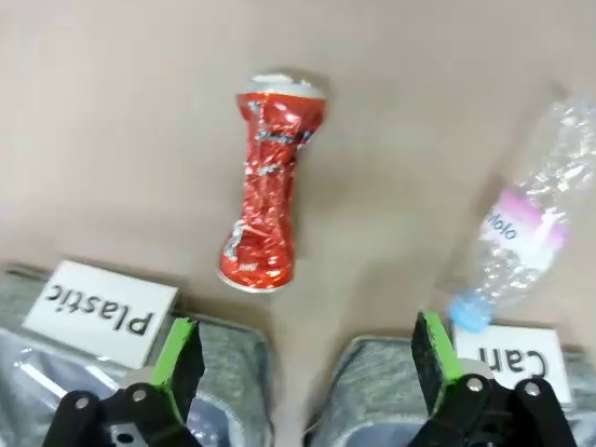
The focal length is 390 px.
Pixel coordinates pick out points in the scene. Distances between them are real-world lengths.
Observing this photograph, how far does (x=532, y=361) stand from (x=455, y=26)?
258 millimetres

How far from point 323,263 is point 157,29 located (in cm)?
20.3

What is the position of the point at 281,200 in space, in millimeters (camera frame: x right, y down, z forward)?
(-10, -13, 226)

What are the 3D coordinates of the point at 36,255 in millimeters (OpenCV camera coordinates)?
(-246, 30, 311)

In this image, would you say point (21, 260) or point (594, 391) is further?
point (21, 260)

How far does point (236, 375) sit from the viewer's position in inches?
10.11

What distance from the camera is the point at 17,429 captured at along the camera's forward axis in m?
0.33

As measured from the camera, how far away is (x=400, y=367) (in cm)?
27.2

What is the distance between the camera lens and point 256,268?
237 millimetres

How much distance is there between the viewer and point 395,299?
294 millimetres

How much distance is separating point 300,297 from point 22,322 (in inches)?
9.10

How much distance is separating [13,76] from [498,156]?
1.233 ft

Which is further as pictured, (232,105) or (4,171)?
(4,171)

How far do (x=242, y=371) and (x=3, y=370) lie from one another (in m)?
0.29

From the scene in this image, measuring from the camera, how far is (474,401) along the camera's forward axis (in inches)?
3.39

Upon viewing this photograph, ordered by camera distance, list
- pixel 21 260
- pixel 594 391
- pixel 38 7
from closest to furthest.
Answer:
pixel 38 7
pixel 594 391
pixel 21 260

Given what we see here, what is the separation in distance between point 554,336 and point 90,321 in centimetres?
38.6

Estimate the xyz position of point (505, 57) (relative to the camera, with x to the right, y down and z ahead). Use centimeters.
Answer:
(13.6, -10.8, 21.5)

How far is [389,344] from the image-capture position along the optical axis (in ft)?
0.97

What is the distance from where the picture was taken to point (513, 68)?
0.714ft

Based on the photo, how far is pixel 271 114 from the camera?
0.645 ft

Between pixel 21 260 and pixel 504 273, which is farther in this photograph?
pixel 21 260

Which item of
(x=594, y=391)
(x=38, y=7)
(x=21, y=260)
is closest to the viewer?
(x=38, y=7)
